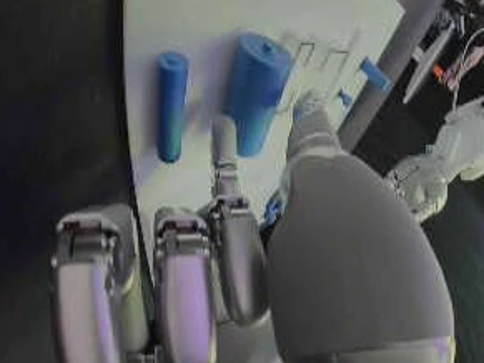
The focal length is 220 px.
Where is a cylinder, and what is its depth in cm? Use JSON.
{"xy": [256, 90], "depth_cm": 12.6}
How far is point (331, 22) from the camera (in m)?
0.175
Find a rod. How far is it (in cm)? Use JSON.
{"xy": [168, 105], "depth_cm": 9.8}
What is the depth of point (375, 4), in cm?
20.7
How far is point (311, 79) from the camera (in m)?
0.184
